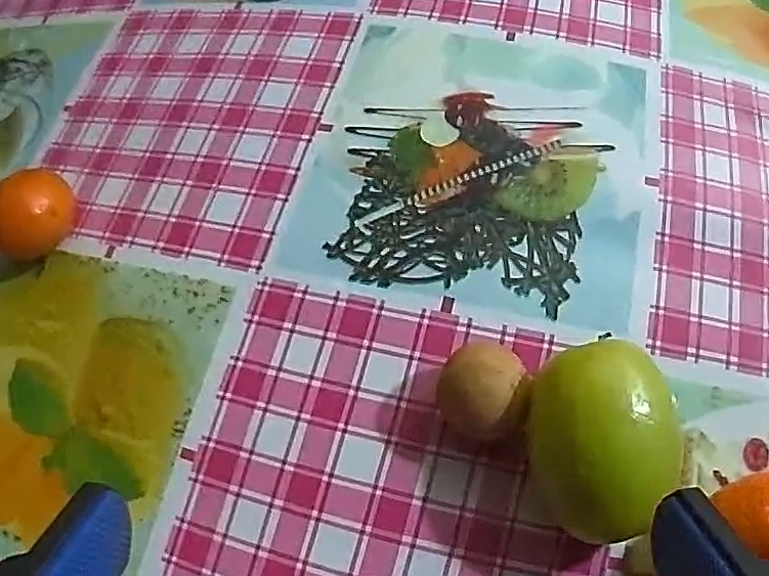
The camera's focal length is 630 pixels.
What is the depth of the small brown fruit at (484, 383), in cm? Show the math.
Real size: about 2.6 cm
Opposite edges: (466, 440), (498, 344)
Apparent size = sqrt((498 - 466)^2 + (440 - 344)^2) = 101 px
Depth = focal length * real size / apparent size = 630 * 2.6 / 101 = 16.2 cm
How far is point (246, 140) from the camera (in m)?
0.226
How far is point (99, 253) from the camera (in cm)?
21.5
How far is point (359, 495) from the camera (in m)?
0.170
